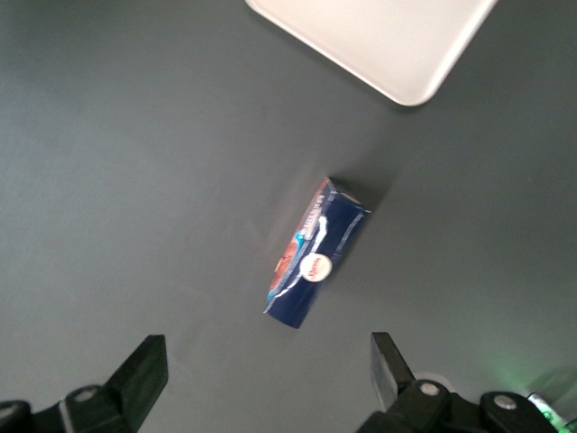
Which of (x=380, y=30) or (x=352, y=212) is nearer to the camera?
(x=352, y=212)

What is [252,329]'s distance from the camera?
1.727 feet

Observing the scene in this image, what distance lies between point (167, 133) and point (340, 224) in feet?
0.871

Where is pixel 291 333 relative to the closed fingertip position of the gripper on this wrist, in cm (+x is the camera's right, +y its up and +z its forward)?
(1.3, -11.6, 36.1)

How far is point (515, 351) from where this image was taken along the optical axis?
515mm

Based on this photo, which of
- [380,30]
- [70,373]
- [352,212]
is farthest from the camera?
[70,373]

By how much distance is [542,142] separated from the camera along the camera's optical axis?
437 mm

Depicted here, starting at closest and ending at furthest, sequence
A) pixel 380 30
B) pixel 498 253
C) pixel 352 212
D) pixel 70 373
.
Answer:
pixel 352 212 → pixel 380 30 → pixel 498 253 → pixel 70 373

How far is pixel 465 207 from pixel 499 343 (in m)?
0.217

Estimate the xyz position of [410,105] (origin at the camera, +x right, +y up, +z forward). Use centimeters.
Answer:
(14.8, 14.4, 43.2)

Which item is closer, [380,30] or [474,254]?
[380,30]

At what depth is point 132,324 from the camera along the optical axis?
534 mm

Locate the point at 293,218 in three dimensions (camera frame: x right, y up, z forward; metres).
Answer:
(0.003, 0.003, 0.478)

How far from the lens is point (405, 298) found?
0.500 m

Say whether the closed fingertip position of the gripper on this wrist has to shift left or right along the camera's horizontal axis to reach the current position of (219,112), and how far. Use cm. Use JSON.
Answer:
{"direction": "left", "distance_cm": 7.9}

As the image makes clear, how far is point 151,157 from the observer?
1.530 feet

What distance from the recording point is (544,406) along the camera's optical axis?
0.523 m

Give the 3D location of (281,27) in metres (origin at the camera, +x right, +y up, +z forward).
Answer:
(-0.011, 0.232, 0.416)

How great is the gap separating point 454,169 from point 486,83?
107mm

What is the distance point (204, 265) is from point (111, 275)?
142 mm

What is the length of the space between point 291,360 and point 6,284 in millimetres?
447

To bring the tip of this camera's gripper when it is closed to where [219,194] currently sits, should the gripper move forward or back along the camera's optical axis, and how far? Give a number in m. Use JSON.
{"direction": "forward", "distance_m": 0.311}

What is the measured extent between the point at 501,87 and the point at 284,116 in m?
0.268

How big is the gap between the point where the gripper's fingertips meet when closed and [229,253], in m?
0.341

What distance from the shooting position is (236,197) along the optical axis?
0.474 meters

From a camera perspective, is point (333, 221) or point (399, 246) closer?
point (333, 221)

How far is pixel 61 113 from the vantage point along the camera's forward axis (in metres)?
0.457
